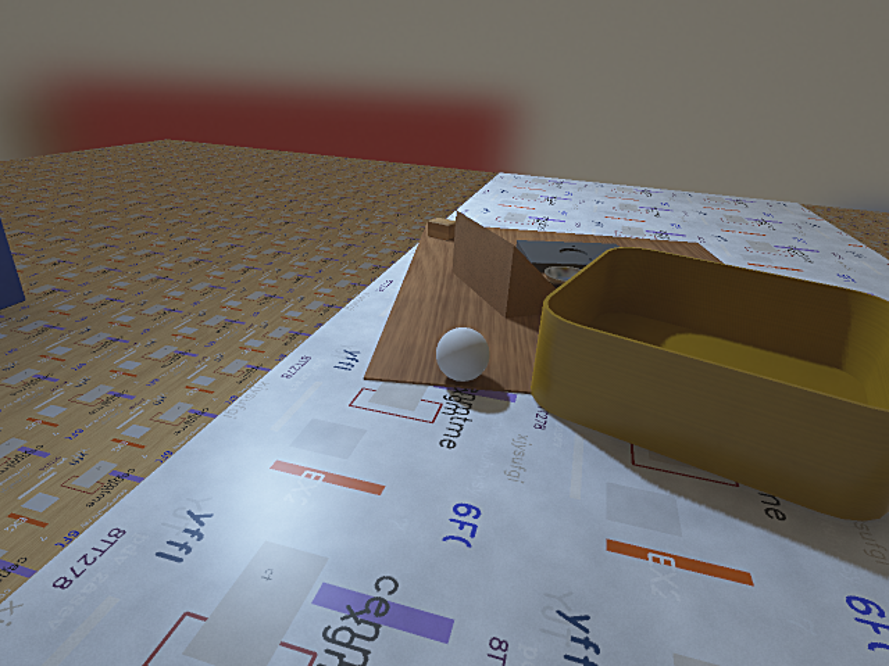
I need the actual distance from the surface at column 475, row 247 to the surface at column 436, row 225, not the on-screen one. about 0.194 m
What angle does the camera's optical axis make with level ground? about 26°
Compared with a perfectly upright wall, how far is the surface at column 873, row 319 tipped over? about 0°
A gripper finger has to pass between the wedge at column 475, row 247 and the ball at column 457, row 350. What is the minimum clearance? about 0.103 m
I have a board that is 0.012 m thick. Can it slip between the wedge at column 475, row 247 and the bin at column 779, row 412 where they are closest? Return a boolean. true
